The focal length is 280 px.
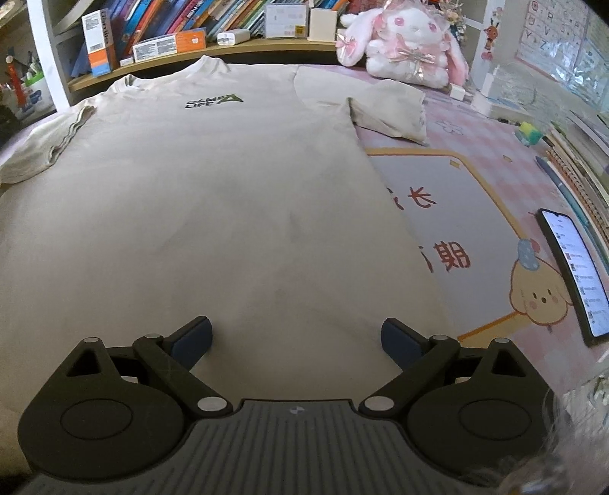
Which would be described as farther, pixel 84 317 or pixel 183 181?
pixel 183 181

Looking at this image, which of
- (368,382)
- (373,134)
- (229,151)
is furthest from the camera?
(373,134)

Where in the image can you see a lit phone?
(571, 267)

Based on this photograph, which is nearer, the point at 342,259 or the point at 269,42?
the point at 342,259

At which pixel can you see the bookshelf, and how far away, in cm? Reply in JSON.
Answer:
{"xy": [213, 50], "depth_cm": 41.5}

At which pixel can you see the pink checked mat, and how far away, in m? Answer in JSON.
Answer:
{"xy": [495, 160], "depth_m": 0.291}

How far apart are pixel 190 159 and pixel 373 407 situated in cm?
25.8

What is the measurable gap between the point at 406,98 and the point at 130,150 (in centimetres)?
36.8

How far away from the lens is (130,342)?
0.146m

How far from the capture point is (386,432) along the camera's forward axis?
4.7cm

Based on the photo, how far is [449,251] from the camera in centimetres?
19.7

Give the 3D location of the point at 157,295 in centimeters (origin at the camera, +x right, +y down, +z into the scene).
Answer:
(-8.7, 2.5, 16.5)

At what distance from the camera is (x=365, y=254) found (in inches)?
7.29

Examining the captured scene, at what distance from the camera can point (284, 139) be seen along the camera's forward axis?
270 mm

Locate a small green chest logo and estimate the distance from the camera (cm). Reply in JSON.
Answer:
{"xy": [213, 101], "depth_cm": 33.0}

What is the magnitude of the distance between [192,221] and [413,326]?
0.166 meters

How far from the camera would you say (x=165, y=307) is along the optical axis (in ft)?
0.527

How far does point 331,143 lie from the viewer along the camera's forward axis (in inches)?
10.34

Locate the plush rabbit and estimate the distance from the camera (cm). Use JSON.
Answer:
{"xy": [407, 46], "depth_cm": 36.1}

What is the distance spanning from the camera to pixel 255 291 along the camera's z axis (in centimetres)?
16.8

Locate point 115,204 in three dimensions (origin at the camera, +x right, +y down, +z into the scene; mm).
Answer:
(-156, -45, 212)

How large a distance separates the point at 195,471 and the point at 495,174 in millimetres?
371
